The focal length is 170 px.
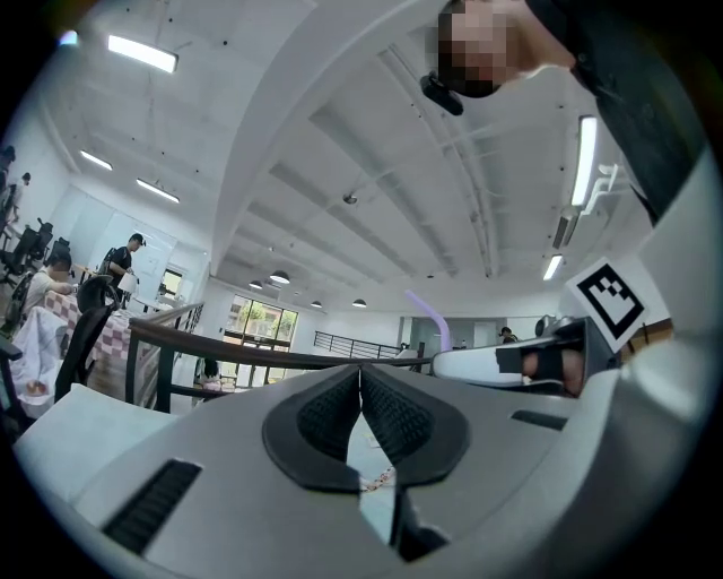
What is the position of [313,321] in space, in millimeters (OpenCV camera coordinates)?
(-2140, 1714, 7560)

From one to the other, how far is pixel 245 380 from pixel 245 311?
2.976 meters

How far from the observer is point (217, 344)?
559 millimetres

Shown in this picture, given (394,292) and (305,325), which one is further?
(305,325)

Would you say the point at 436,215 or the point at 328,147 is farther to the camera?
the point at 436,215

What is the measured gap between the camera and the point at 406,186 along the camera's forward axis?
97.42 inches

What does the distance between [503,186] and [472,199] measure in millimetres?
508

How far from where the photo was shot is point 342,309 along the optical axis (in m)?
7.377

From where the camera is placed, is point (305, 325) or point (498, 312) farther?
point (305, 325)

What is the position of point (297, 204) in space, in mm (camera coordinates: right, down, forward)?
(-1321, -1706, 3291)

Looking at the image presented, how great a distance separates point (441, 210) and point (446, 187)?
1.831 feet

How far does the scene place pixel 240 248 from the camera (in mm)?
5086

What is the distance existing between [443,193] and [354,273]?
4.222 metres

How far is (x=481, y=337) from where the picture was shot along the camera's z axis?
15.065 feet

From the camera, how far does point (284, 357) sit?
29.93 inches

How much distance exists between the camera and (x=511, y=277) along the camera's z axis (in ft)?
12.795

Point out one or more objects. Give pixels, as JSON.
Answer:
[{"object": "straw", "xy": [435, 319]}]

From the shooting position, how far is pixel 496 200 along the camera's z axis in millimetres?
2084
